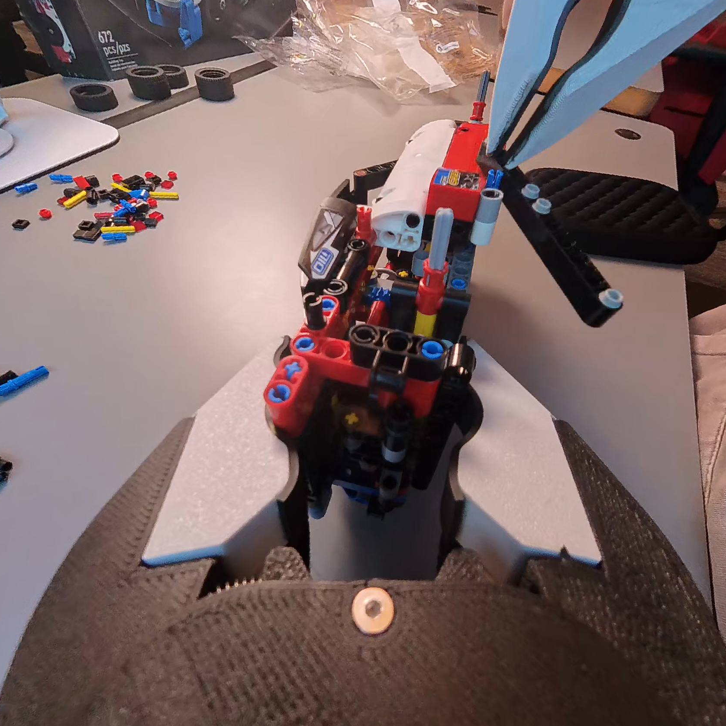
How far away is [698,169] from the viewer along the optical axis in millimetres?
812

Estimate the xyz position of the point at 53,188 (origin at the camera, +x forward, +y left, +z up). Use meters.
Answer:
(0.319, 0.268, 0.151)

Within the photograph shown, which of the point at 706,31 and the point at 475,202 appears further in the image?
the point at 706,31

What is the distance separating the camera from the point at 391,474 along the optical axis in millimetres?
102

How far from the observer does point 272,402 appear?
0.265 feet

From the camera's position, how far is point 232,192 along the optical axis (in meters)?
0.34

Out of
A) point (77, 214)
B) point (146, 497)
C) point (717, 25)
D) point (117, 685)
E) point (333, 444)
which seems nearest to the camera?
point (117, 685)

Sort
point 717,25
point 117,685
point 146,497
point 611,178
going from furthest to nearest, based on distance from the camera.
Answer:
point 717,25, point 611,178, point 146,497, point 117,685

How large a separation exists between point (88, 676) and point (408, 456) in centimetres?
7.9

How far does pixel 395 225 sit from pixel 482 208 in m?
0.03

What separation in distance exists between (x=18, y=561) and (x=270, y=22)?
76.6 centimetres

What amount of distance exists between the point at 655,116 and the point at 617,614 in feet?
3.95

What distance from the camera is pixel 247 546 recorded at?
0.212 feet

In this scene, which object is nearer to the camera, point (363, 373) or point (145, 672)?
point (145, 672)

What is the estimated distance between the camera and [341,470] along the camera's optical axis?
110mm

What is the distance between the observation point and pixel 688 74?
29.71 inches

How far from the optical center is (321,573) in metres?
0.15

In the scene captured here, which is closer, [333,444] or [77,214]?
[333,444]

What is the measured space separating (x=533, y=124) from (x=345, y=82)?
1.795 ft

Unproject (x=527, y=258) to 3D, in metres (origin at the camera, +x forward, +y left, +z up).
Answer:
(0.304, -0.146, 0.091)

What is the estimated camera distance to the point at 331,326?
0.319 feet

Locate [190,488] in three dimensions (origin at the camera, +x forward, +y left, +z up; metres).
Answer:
(0.073, 0.035, -0.026)

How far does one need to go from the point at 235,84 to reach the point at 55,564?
1.915ft
